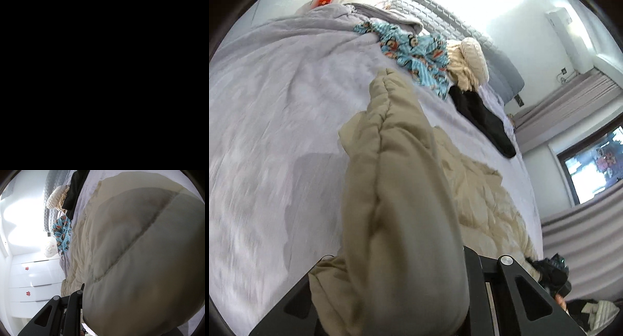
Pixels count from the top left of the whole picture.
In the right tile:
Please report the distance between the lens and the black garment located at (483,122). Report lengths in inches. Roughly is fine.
26
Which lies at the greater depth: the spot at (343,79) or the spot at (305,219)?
spot at (343,79)
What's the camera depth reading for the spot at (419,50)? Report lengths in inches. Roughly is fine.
19
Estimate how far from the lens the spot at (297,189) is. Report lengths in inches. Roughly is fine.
6
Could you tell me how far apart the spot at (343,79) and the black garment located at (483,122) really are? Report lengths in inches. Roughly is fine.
24
